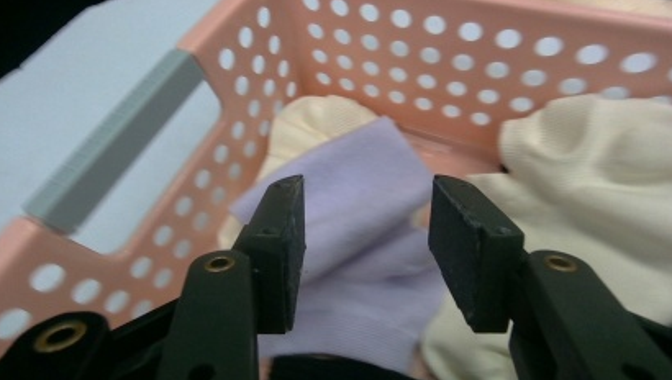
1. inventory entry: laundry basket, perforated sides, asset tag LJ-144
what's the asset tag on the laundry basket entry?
the asset tag is LJ-144.
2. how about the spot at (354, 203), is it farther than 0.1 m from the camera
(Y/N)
Y.
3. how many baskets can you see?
there's one basket.
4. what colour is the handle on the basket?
the handle is grey.
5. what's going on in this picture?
a black two-fingered gripper is held over a basket with holes in its sides, with pale purple and cream fabric items inside.
